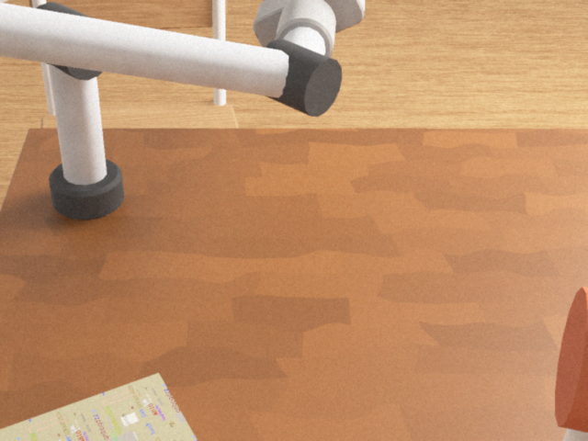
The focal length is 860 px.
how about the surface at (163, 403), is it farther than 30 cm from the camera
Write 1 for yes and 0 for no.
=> 1
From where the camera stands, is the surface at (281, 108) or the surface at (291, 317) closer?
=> The surface at (291, 317)
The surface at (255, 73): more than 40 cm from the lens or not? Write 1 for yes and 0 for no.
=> 1
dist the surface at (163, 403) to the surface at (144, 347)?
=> ~9.7 cm
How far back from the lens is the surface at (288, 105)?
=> ~77.7 cm
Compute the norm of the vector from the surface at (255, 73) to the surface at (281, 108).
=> ~223.0 cm
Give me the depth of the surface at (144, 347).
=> ~71.9 cm
